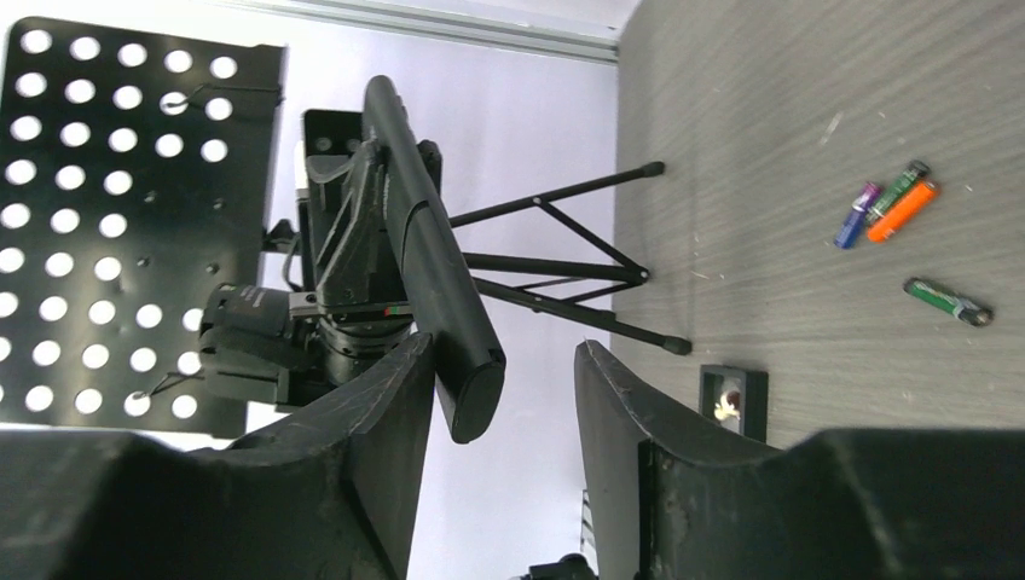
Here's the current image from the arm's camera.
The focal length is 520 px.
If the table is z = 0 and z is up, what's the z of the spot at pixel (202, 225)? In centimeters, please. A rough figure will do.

49

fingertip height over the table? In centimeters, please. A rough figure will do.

24

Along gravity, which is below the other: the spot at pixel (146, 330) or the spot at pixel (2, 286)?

spot at pixel (146, 330)

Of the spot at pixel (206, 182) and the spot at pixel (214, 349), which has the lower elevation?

spot at pixel (214, 349)

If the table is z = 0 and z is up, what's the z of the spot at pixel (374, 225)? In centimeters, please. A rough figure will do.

29

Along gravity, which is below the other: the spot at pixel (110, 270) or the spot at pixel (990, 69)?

spot at pixel (990, 69)

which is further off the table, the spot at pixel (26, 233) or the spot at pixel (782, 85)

spot at pixel (26, 233)

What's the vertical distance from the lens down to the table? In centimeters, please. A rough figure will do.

27

